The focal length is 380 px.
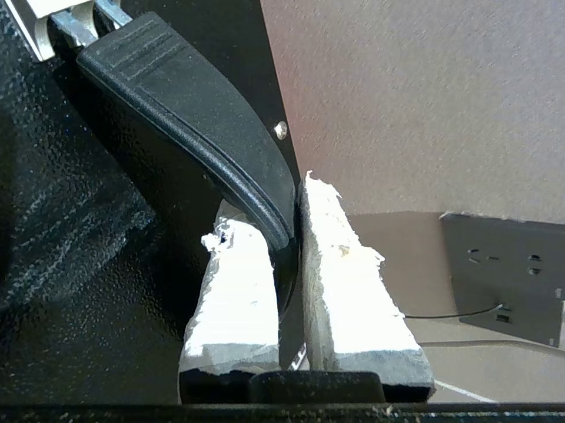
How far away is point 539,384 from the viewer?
47.0cm

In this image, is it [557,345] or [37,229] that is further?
[557,345]

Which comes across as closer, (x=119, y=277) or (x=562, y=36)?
(x=119, y=277)

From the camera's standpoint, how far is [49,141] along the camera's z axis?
0.10 meters

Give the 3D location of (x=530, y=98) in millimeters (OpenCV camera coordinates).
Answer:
(153, -70, 247)

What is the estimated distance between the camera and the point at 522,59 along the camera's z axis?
0.767 ft

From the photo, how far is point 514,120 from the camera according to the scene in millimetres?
261

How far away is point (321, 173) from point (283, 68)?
114mm

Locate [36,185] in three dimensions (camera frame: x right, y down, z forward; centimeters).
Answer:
(-7.1, -0.8, 10.3)

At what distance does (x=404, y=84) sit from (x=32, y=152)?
0.25 meters

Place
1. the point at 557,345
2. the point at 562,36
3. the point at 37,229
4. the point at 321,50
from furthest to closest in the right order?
1. the point at 557,345
2. the point at 321,50
3. the point at 562,36
4. the point at 37,229

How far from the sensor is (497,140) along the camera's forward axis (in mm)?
277

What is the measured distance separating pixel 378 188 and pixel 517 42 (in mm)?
163

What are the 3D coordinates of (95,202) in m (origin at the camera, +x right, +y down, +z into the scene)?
(-0.060, -0.003, 0.117)

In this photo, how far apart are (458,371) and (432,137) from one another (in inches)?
15.20

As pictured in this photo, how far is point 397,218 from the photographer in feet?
1.24

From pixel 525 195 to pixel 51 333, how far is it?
31.6 cm

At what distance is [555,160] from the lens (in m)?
0.27

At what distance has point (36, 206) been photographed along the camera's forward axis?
10.3cm

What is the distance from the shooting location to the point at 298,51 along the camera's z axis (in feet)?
0.98

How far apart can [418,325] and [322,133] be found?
0.953 feet

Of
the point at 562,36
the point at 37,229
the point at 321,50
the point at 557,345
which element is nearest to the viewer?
the point at 37,229

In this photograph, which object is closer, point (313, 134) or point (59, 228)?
point (59, 228)
